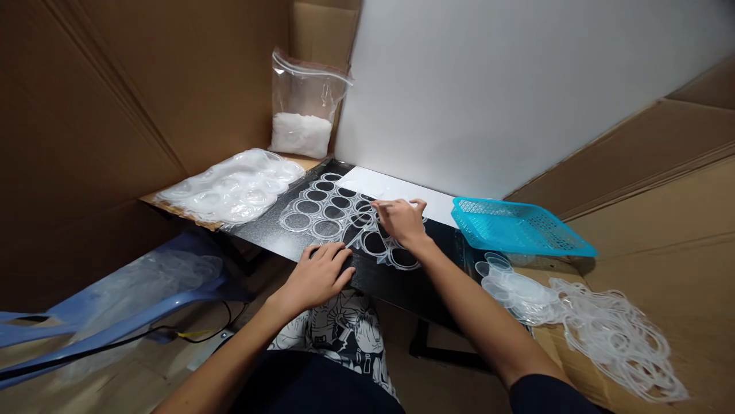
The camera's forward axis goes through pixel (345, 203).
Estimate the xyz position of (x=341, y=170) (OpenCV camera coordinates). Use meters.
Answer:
(-0.013, -0.157, 0.640)

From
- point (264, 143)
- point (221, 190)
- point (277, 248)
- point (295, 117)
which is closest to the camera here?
point (277, 248)

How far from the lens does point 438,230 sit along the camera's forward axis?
0.483 meters

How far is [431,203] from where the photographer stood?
1.908ft

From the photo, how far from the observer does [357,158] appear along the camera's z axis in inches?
26.08

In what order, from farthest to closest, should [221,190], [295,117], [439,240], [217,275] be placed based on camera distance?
[217,275], [295,117], [439,240], [221,190]

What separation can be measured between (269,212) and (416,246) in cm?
33.2

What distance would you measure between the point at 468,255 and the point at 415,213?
229 millimetres

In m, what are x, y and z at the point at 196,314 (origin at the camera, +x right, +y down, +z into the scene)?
(-0.633, 0.628, 0.762)

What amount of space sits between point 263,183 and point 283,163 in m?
0.136

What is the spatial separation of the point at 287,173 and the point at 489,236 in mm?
607

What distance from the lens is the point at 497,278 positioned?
382 mm

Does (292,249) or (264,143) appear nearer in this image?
(292,249)

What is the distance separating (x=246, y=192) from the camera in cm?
42.9

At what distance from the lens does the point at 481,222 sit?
53.1 cm

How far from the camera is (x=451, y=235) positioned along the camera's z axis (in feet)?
1.557

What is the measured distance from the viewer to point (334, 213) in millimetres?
463

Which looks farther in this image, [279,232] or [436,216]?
[436,216]

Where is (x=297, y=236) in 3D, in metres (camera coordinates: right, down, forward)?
(-0.104, 0.096, 0.387)

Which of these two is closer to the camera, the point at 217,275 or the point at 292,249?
the point at 292,249

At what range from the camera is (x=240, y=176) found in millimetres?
438

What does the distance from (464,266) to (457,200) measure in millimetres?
236

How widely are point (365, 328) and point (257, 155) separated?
580 millimetres
